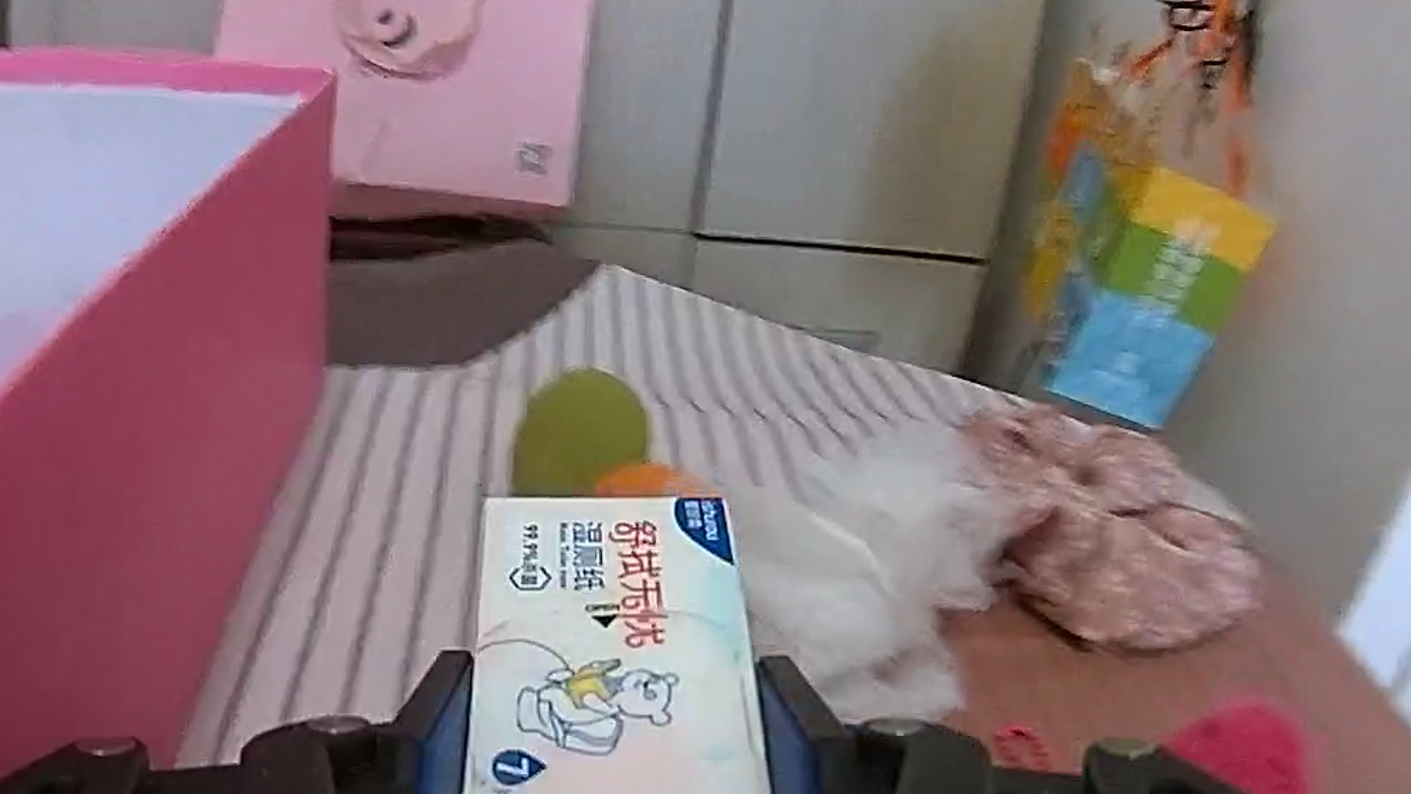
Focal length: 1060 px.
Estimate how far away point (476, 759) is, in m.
0.127
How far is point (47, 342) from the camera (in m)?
0.127
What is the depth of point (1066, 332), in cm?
73.4
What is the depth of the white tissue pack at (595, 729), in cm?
13.5
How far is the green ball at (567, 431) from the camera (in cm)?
29.7
